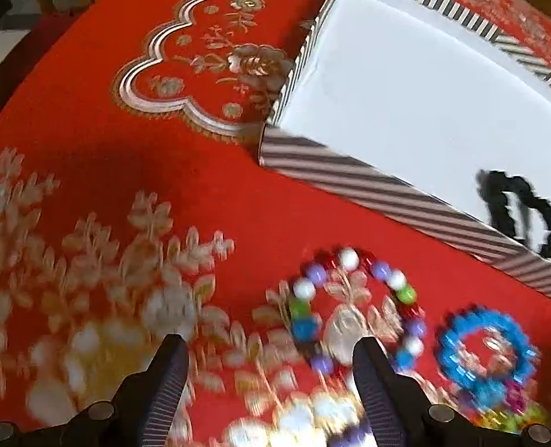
Say the depth of the tray at column 354, row 178. -> 165 millimetres.
What's the camera's distance to the surface at column 482, row 409? -> 152 millimetres.
Tell which is farther away: the surface at column 373, row 342 or the surface at column 32, row 366. -> The surface at column 32, row 366.
What's the camera's distance to the surface at column 192, row 277? -> 162 millimetres.
